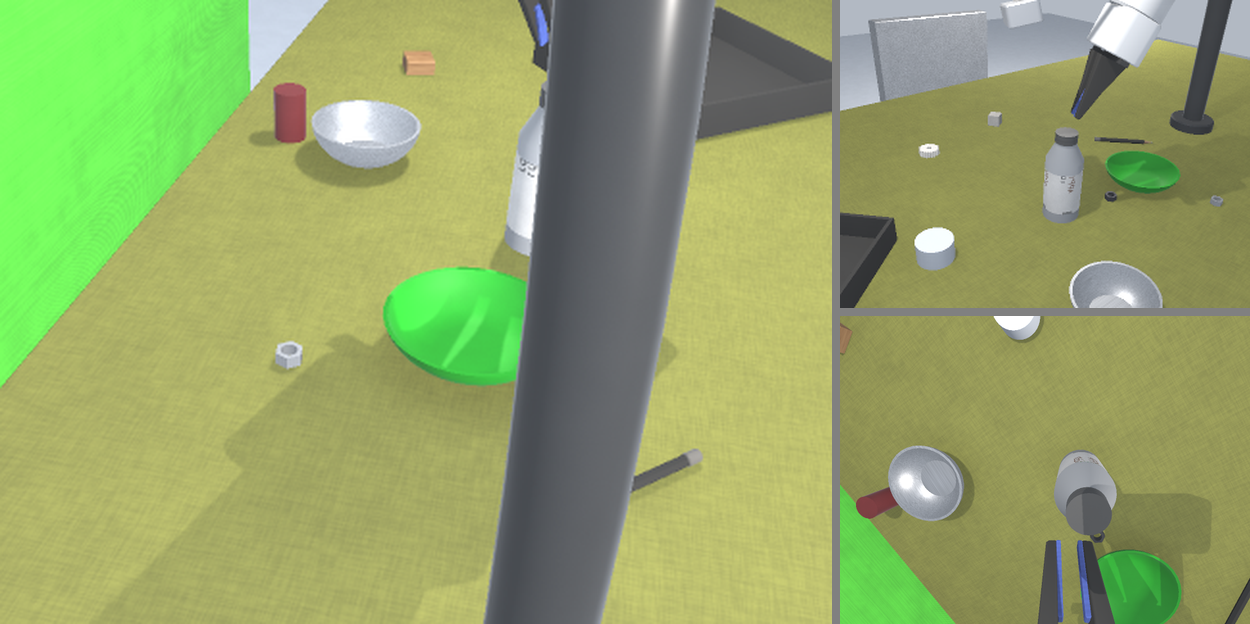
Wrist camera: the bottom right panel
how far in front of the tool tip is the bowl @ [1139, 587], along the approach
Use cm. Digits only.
5.8
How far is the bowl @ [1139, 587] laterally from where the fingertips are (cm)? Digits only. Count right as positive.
11.2
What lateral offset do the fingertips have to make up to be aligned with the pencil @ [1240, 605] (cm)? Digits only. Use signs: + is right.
23.4
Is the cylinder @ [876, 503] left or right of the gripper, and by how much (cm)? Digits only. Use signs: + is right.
-21.7
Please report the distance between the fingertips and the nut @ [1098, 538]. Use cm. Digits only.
17.6
